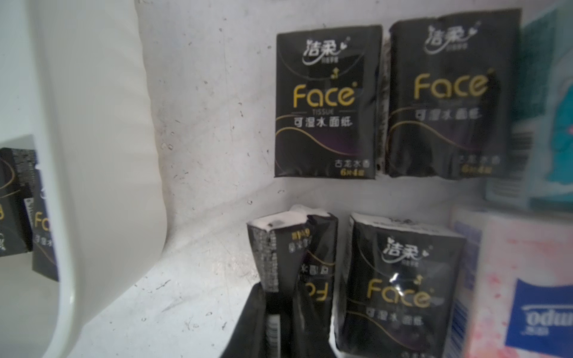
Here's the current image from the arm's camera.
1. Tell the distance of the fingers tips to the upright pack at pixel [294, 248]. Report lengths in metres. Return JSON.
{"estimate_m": 0.032}
